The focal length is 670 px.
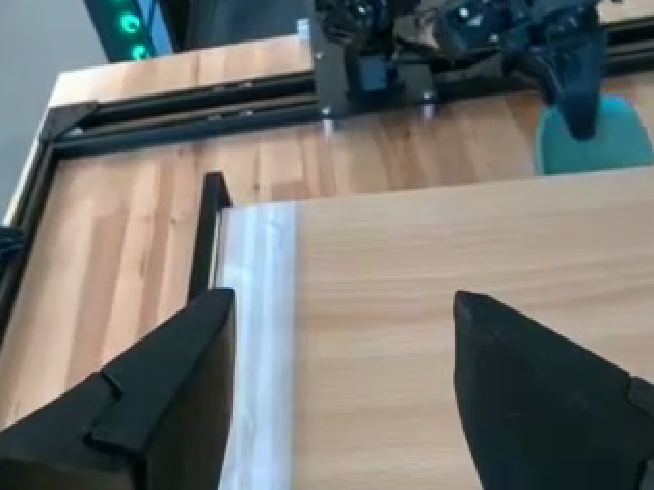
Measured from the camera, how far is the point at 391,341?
37.5cm

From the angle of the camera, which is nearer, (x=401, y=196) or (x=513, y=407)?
(x=513, y=407)

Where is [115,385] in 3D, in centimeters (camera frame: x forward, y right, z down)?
(7.2, -2.3, 1.5)

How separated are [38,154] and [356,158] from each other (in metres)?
0.364

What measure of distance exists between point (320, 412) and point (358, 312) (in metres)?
0.064

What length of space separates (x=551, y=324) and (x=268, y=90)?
51.0 cm

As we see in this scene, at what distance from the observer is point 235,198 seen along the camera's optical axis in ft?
2.258

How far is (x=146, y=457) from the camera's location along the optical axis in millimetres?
62

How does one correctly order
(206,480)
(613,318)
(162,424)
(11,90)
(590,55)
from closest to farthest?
(162,424) < (206,480) < (613,318) < (590,55) < (11,90)

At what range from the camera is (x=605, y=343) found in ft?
1.177

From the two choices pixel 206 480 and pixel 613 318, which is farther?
pixel 613 318

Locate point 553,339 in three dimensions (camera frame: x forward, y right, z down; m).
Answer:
(0.089, 0.029, 0.012)

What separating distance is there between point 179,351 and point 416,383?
0.290 metres

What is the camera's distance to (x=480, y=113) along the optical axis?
73.2 cm

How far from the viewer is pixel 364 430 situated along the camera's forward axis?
343mm

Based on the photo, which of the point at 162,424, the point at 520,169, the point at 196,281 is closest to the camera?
the point at 162,424

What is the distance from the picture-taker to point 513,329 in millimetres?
91

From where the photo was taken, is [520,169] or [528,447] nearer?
[528,447]

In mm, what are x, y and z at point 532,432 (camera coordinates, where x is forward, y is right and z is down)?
(80, 24, 22)

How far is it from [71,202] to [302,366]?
1.475 feet

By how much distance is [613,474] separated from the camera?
0.064 metres

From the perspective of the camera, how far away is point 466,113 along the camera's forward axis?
2.411ft
